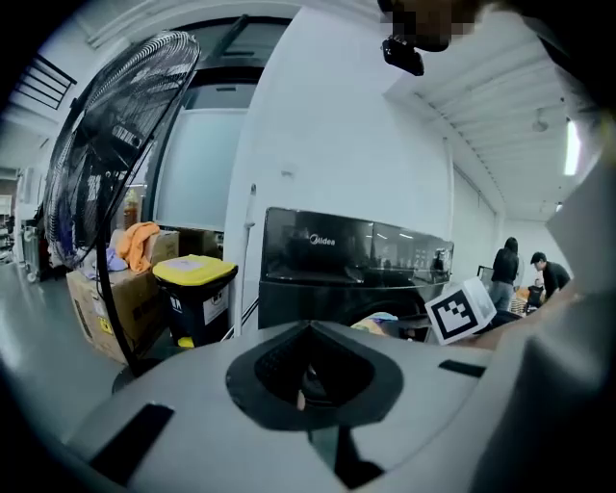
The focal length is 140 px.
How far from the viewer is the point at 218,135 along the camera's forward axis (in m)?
1.063

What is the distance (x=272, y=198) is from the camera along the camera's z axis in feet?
3.121

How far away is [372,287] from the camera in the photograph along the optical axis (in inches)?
11.34

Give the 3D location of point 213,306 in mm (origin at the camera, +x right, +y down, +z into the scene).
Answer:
(-525, 328, 713)

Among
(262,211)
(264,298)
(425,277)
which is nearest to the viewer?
(264,298)

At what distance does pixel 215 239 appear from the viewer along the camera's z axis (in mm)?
1325

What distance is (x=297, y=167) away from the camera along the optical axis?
949 mm

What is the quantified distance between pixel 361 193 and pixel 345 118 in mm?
661

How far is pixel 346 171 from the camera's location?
3.346 feet

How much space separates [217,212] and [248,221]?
37.80 inches

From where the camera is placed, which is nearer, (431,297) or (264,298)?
(264,298)

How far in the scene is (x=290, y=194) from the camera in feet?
3.178

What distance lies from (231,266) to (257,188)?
0.548 metres

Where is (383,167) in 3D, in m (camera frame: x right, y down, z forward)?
(0.673, -0.711, 1.078)

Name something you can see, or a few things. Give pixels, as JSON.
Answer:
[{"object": "pedestal fan", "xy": [107, 145]}]

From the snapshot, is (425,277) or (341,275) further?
(425,277)

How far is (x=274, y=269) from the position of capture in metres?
0.258

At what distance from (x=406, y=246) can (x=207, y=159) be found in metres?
1.630
